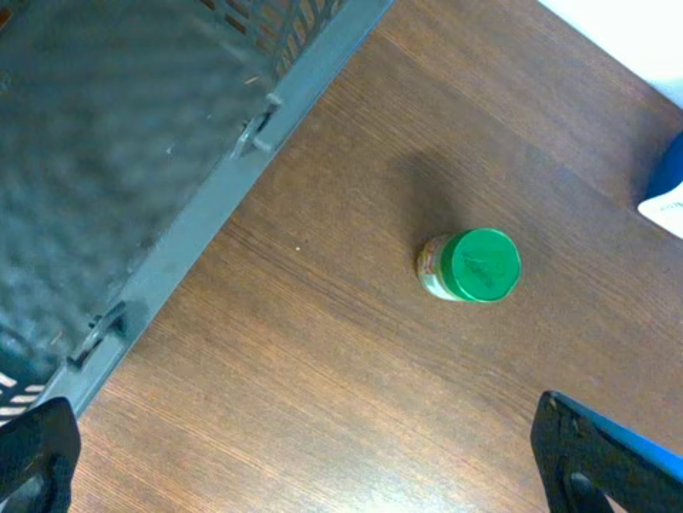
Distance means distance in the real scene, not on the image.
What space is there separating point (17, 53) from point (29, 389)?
313 millimetres

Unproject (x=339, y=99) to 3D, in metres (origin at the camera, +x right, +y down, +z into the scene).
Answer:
(-0.003, -0.165, 0.485)

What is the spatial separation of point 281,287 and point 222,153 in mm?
145

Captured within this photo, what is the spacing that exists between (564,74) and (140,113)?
18.50 inches

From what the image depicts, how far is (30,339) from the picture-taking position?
0.403 meters

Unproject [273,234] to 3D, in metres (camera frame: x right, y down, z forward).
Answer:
(-0.069, -0.022, 0.461)

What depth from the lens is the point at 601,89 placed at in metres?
0.557

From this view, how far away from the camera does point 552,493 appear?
91 millimetres

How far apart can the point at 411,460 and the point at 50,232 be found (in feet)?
1.383

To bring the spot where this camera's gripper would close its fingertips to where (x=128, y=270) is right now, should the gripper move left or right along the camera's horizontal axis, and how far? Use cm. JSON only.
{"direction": "left", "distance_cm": 19.5}

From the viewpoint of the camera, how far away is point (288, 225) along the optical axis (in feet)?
1.525

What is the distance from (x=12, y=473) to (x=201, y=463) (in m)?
0.406

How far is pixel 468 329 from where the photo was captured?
0.503m

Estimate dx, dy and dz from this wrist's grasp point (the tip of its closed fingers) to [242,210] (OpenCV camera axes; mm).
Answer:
(-91, -80, 360)

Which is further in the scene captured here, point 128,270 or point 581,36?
point 581,36

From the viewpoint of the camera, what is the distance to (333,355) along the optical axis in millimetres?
468

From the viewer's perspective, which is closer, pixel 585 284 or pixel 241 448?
pixel 241 448

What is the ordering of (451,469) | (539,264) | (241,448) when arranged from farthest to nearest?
(539,264) → (451,469) → (241,448)

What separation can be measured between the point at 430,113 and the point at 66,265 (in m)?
0.400

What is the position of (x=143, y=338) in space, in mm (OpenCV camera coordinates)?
(-190, 78, 427)

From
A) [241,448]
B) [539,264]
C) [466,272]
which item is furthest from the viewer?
[539,264]

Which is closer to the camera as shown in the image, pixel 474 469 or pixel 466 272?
pixel 466 272

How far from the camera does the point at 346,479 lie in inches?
18.30

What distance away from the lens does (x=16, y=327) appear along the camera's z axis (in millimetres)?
401

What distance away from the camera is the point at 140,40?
43.9 cm

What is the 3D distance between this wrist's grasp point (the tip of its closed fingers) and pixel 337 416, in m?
0.393

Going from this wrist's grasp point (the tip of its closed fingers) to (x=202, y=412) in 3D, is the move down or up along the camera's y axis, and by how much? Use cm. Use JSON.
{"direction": "down", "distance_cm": 11.7}
